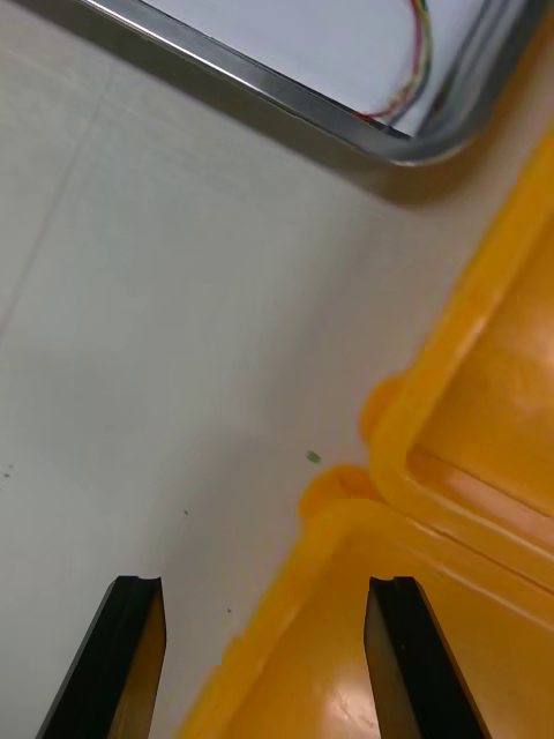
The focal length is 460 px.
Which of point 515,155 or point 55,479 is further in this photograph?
point 55,479

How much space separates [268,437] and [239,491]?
3.6 centimetres

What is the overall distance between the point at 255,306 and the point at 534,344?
0.501 feet

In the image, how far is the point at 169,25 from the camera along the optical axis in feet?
0.763

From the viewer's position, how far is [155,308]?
25.1cm

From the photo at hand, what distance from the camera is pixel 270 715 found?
280mm

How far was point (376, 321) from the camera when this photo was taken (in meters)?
0.249

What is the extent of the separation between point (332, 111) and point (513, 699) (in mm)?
346

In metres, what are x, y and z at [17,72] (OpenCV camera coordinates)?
(-0.133, -0.158, 0.239)

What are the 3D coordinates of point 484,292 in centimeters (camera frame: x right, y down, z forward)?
(8.6, -3.0, 18.1)

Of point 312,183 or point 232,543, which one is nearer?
point 312,183

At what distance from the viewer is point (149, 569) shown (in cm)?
27.1

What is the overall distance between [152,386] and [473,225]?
0.195 m

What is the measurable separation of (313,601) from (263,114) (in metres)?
0.274

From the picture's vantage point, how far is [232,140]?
24.0 centimetres

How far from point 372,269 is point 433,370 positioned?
0.268ft

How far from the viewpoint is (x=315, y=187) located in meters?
0.241

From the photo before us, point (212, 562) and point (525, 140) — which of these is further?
point (212, 562)

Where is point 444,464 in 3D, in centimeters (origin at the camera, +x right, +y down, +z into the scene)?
(9.8, 5.3, 25.0)

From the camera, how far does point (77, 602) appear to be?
0.276m

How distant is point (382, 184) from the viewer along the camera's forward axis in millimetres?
239
